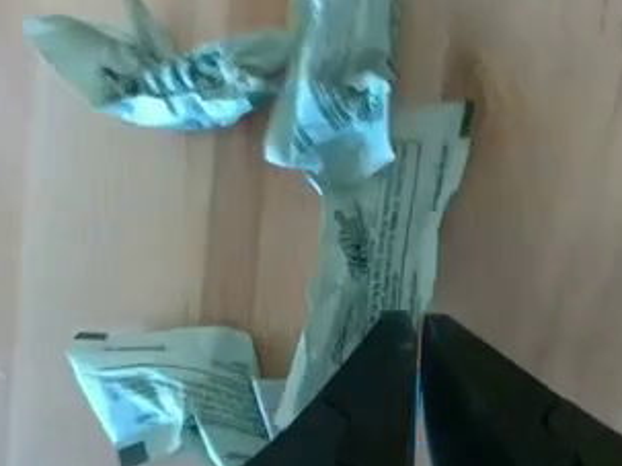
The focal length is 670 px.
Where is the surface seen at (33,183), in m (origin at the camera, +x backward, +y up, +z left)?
(-0.146, 0.011, 0.059)

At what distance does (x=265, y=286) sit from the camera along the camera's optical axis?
5.16 inches

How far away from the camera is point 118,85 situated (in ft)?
0.410

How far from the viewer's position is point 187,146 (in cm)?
13.4

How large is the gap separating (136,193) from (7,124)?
0.034m

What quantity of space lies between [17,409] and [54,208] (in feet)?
0.150

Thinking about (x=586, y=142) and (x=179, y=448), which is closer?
(x=586, y=142)

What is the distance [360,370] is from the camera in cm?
8.3

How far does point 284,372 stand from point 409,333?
0.042 metres

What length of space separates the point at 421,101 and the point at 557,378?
2.18 inches

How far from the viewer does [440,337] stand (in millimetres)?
94

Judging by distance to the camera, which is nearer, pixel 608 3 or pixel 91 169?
pixel 608 3

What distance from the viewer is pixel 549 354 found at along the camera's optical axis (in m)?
0.116

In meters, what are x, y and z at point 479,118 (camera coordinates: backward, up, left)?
(-0.117, 0.021, -0.030)

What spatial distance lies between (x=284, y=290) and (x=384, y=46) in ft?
0.163

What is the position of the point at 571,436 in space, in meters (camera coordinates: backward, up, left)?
(-0.064, -0.020, -0.026)

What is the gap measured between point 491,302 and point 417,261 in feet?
0.052

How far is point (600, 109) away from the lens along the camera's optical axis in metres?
0.111

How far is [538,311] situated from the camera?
116mm

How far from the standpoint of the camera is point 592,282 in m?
0.113

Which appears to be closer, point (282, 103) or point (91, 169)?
point (282, 103)
